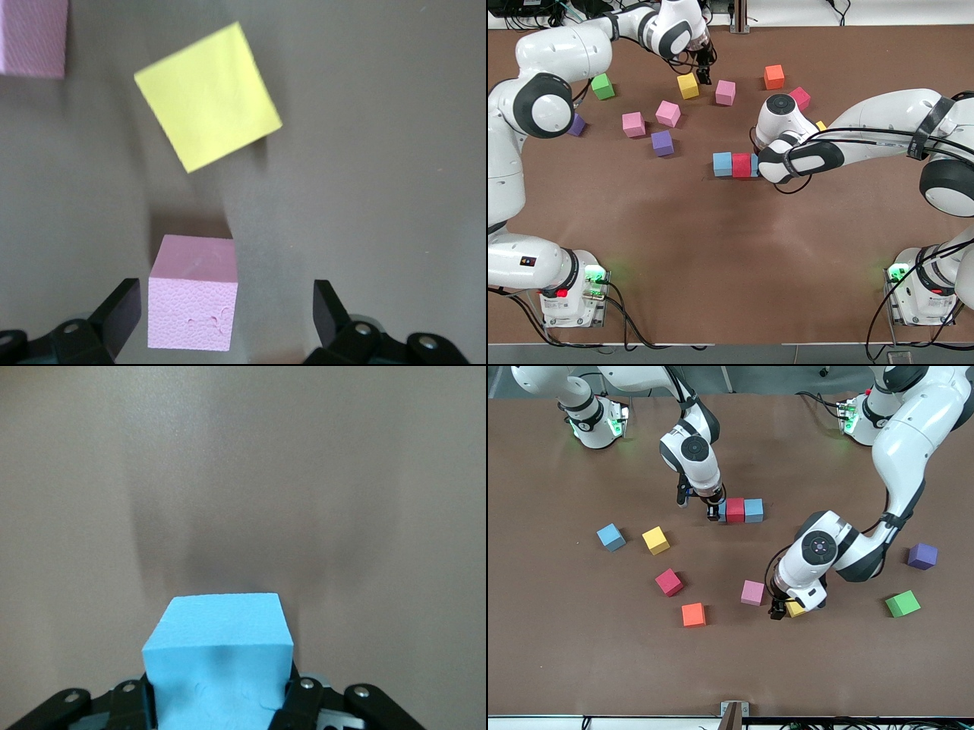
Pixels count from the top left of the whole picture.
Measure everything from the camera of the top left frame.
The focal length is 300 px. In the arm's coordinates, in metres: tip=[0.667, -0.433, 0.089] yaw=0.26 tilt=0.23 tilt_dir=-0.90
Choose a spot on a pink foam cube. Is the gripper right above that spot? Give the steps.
Pink foam cube: at (194, 295)
Going straight down, the gripper lands at: (222, 225)
Error right in the picture ≈ -0.022 m
Error up in the picture ≈ -0.023 m
Picture right, in the arm's axes = (cos(yaw), sin(yaw)) = (cos(0.26), sin(0.26)) = (0.966, 0.257)
Picture up, in the arm's axes = (-sin(yaw), cos(yaw)) = (-0.257, 0.966)
Move = error right × picture right + error up × picture up = -0.022 × (0.966, 0.257) + (-0.023) × (-0.257, 0.966) = (-0.015, -0.028) m
Goal = tip + move = (0.667, -0.433) + (-0.015, -0.028) = (0.652, -0.461) m
Distance to move = √((-0.015)² + (-0.028)²) = 0.032 m
Lined up (within 0.02 m)? 0.032 ≥ 0.02, so no
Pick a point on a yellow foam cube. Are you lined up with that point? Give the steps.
Yellow foam cube: at (207, 95)
Going straight down, the gripper lands at: (222, 225)
Error right in the picture ≈ -0.004 m
Error up in the picture ≈ 0.108 m
Picture right, in the arm's axes = (cos(yaw), sin(yaw)) = (cos(0.26), sin(0.26)) = (0.966, 0.257)
Picture up, in the arm's axes = (-sin(yaw), cos(yaw)) = (-0.257, 0.966)
Move = error right × picture right + error up × picture up = -0.004 × (0.966, 0.257) + 0.108 × (-0.257, 0.966) = (-0.032, 0.103) m
Goal = tip + move = (0.667, -0.433) + (-0.032, 0.103) = (0.635, -0.330) m
Distance to move = √((-0.032)² + 0.103²) = 0.108 m
Lined up (within 0.02 m)? 0.108 ≥ 0.02, so no
